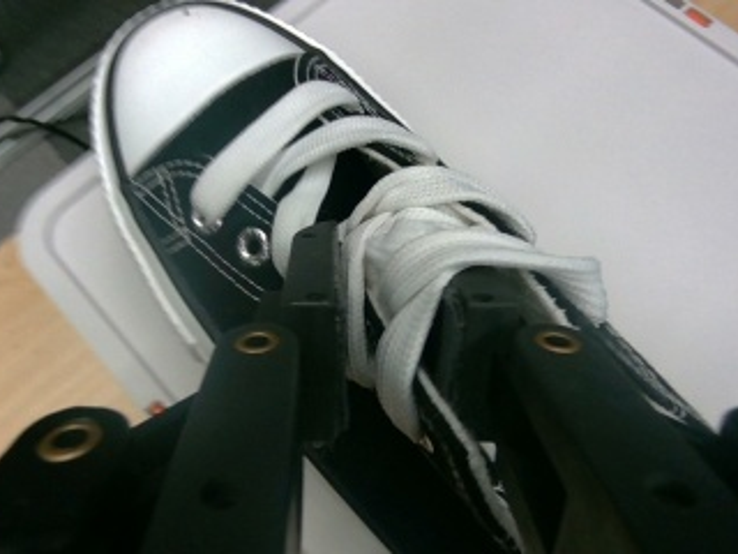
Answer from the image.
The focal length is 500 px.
The spot at pixel <725, 185> further away than the spot at pixel <543, 370>? Yes
The spot at pixel <24, 174> further away than the spot at pixel <487, 421>? Yes
The spot at pixel <596, 26> further away than the spot at pixel <84, 109>? No
